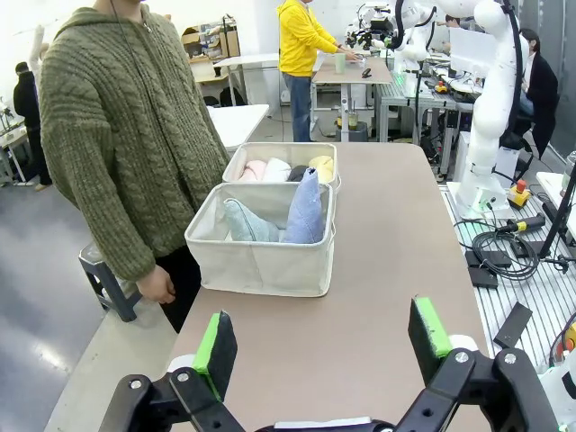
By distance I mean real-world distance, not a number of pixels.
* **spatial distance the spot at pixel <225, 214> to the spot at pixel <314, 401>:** 48.4 centimeters
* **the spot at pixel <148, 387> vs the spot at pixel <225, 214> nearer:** The spot at pixel <148, 387>
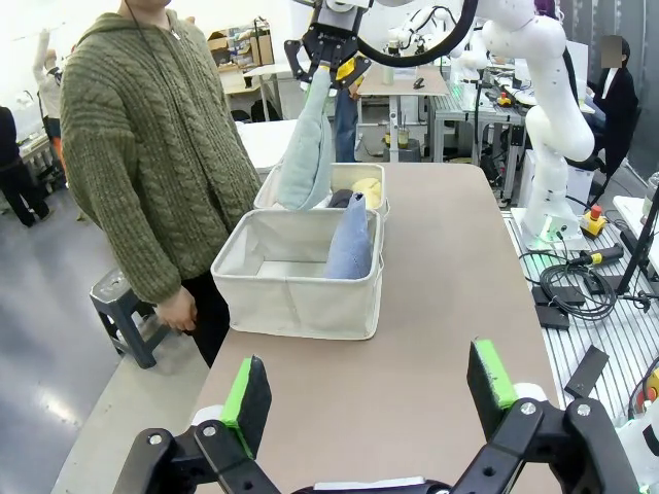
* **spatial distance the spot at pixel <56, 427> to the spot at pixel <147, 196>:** 160.0 centimeters
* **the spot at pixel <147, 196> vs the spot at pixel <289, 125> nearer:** The spot at pixel <147, 196>
